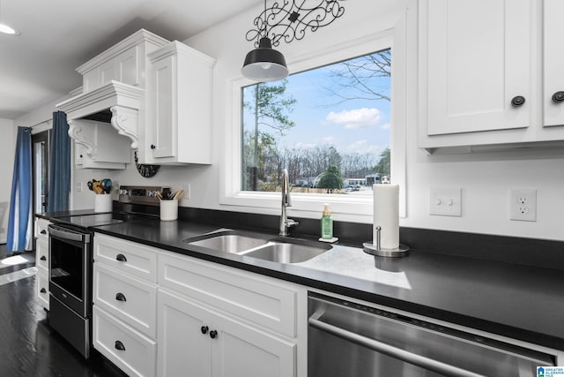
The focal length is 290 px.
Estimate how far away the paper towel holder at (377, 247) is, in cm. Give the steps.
Endpoints: (374, 228), (408, 253)
True size: about 19.0 cm
Apparent size = sqrt((408 - 374)^2 + (253 - 228)^2) = 42 px
Depth = focal length * true size / apparent size = 290 * 19.0 / 42 = 131.2 cm
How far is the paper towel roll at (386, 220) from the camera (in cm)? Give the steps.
Endpoints: (386, 184), (386, 249)
True size: about 29.4 cm
Apparent size = 249 - 184 = 65 px
Depth = focal length * true size / apparent size = 290 * 29.4 / 65 = 131.2 cm
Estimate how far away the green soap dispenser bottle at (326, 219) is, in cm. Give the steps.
Endpoints: (327, 203), (327, 239)
True size: about 19.4 cm
Apparent size = 239 - 203 = 36 px
Depth = focal length * true size / apparent size = 290 * 19.4 / 36 = 156.3 cm
